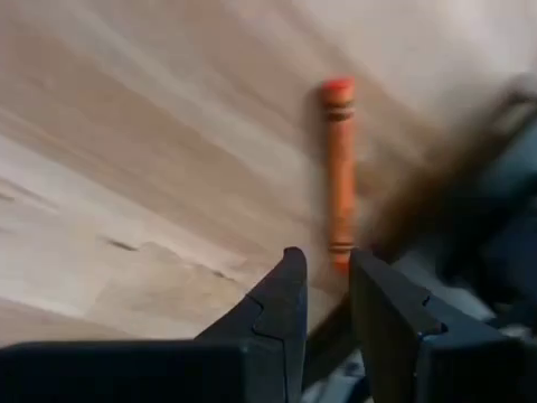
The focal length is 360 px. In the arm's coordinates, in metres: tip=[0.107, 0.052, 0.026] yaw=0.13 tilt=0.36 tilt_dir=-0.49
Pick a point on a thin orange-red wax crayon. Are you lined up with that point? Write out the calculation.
Thin orange-red wax crayon: pixel (338, 90)
Where the gripper would land: (294, 192)
Gap right in the image ≈ 0.014 m
Gap up in the image ≈ 0.040 m
Image right, in the arm's axes = (cos(yaw), sin(yaw)) = (cos(0.13), sin(0.13)) = (0.992, 0.130)
Image up, in the arm's axes = (-sin(yaw), cos(yaw)) = (-0.130, 0.992)
Move = gap right · image right + gap up · image up = 0.014 · (0.992, 0.130) + 0.040 · (-0.130, 0.992) = (0.009, 0.042) m
Goal = tip + move = (0.107, 0.052) + (0.009, 0.042) = (0.116, 0.094) m
Length of the move = √(0.009² + 0.042²) = 0.043 m
Lined up (within 0.02 m)? 0.043 ≥ 0.02, so no
